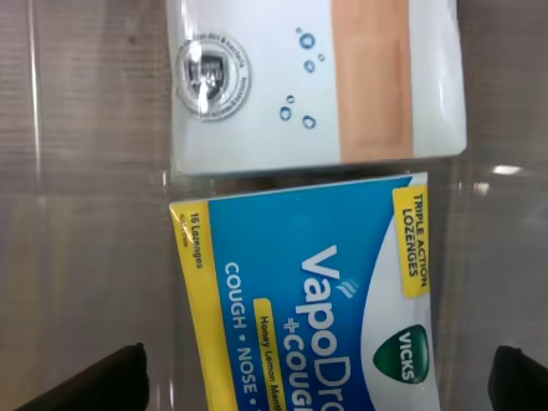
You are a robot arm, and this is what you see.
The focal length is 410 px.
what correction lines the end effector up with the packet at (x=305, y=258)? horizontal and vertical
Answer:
left by 0.004 meters, then up by 0.011 meters
